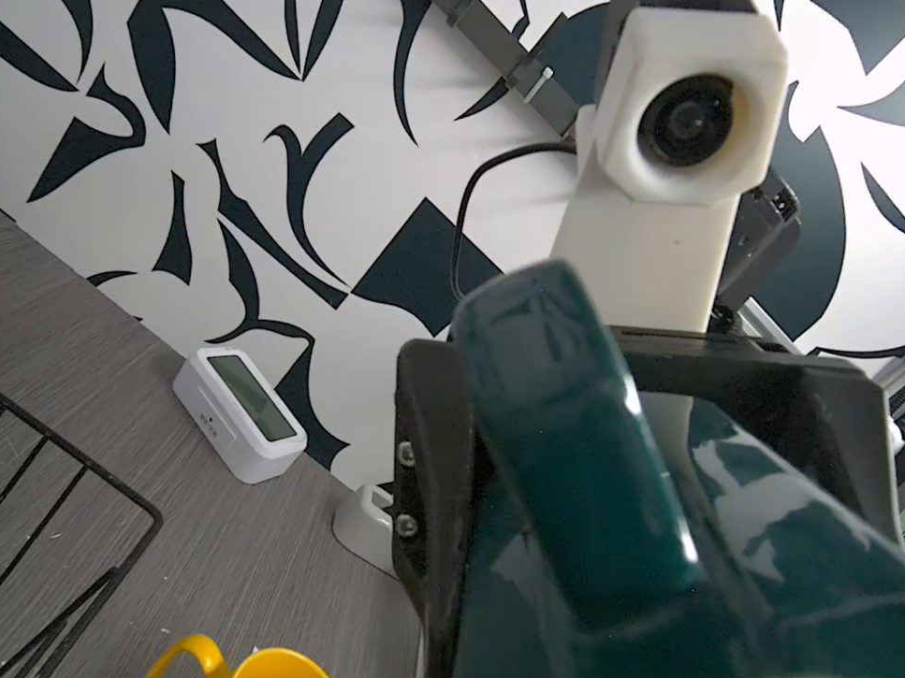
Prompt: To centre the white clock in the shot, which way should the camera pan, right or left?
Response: left

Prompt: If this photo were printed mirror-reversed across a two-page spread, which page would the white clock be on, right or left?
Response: right

